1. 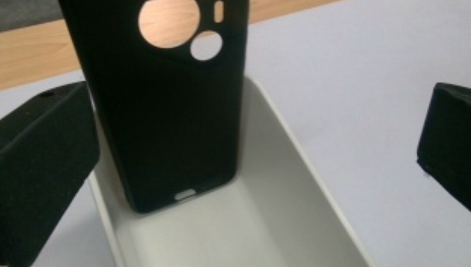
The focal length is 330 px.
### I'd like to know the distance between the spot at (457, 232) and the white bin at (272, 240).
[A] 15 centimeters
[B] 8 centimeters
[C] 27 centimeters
[A]

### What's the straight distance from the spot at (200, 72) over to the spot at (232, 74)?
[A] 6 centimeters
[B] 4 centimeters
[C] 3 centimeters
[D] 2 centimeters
[D]

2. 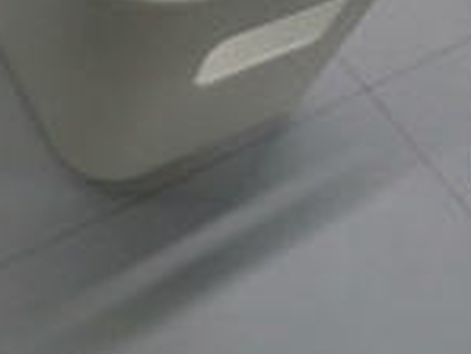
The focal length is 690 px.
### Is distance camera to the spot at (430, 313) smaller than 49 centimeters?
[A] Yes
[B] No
[A]

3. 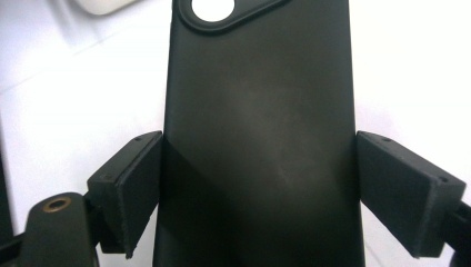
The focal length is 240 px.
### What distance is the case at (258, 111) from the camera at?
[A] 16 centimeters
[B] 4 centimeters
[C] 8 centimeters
[C]

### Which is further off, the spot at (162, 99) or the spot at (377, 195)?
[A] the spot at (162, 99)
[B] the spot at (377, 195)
[A]

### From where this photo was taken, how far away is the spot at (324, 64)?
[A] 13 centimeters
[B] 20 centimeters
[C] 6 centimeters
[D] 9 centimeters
[D]

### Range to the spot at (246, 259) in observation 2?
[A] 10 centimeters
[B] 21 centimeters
[B]

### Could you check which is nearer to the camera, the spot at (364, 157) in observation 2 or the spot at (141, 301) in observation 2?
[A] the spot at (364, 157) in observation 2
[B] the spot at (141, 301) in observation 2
[B]

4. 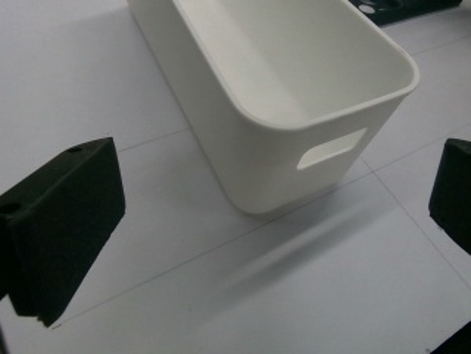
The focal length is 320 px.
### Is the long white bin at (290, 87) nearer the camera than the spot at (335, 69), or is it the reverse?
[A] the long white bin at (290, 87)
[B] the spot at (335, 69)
[B]

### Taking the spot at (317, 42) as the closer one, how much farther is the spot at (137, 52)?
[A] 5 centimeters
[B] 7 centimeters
[B]

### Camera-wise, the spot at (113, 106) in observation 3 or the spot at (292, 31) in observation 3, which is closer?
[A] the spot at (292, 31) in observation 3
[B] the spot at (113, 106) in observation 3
[A]

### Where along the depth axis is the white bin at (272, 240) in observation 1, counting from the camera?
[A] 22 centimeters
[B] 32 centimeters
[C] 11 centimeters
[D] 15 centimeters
[A]

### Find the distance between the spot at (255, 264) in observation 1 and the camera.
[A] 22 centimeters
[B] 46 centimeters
[A]

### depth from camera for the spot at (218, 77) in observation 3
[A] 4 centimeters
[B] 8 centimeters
[B]

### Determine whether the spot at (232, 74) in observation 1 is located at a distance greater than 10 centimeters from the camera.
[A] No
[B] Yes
[B]

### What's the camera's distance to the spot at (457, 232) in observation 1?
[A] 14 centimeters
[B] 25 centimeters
[B]

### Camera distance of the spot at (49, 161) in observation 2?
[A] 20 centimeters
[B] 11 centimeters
[A]

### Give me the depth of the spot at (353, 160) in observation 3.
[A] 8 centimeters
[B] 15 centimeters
[A]

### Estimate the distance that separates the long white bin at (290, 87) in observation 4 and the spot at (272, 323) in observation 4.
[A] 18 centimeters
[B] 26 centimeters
[A]

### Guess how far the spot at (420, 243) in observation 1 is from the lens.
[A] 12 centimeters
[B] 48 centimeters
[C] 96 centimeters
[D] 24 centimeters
[D]

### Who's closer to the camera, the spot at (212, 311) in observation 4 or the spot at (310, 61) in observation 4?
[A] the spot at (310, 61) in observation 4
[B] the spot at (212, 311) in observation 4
[B]

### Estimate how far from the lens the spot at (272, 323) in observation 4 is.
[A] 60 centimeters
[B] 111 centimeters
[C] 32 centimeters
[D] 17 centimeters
[D]

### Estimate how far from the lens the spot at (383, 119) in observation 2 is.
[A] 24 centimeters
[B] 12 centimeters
[A]

